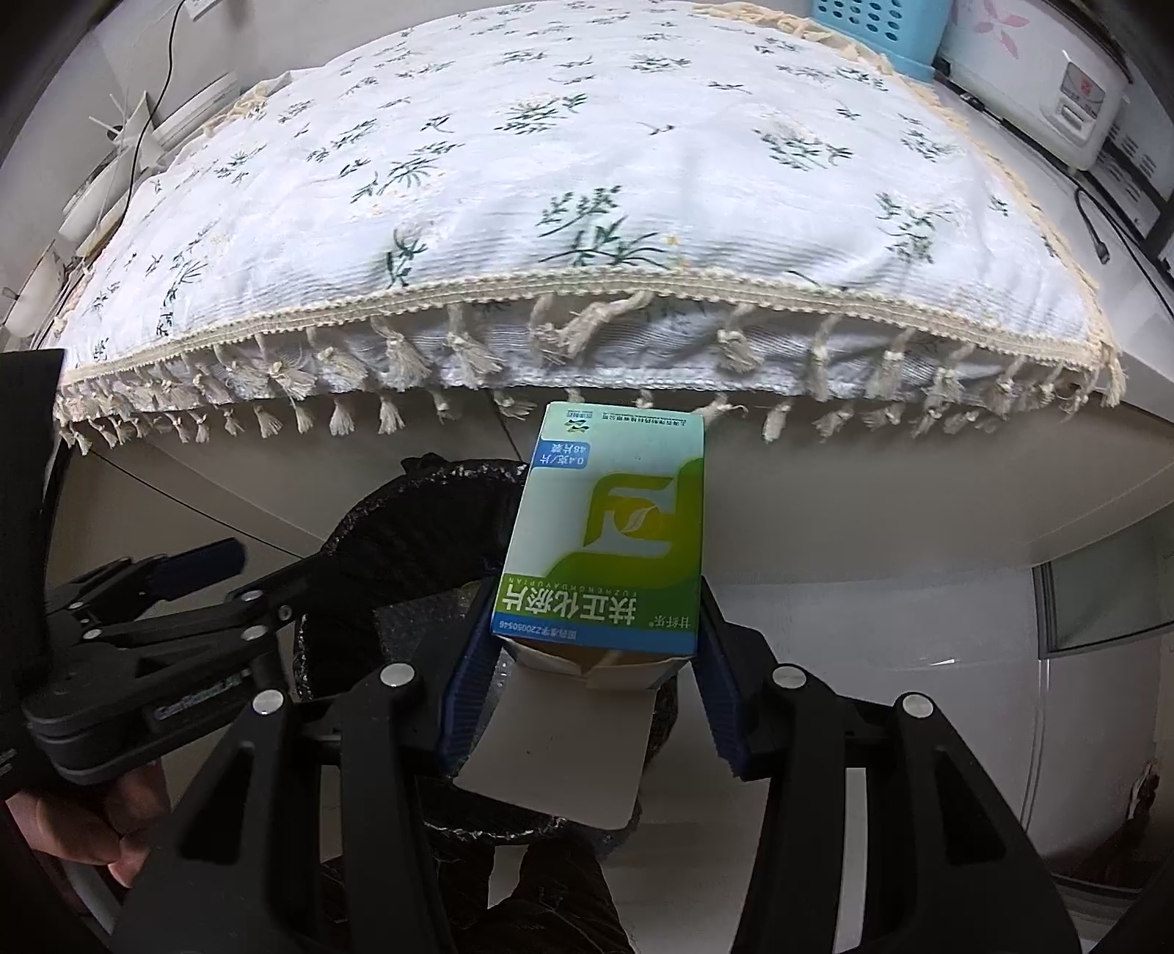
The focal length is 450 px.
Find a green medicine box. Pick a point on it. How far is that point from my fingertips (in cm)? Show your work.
Where the fingertips would meet: pixel (601, 603), depth ≈ 12.9 cm
Green medicine box: pixel (607, 542), depth ≈ 11.0 cm
Forward = object depth - fingertip depth = 11.0 - 12.9 = -1.9 cm
Right of the fingertips ≈ 0.1 cm
Down from the fingertips ≈ -2.1 cm
Distance = √(forward² + right² + down²) = √((-1.9)² + 0.1² + (-2.1)²) = 2.8 cm
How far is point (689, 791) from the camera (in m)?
0.738
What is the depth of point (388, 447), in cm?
30.9
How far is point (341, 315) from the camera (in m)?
0.132
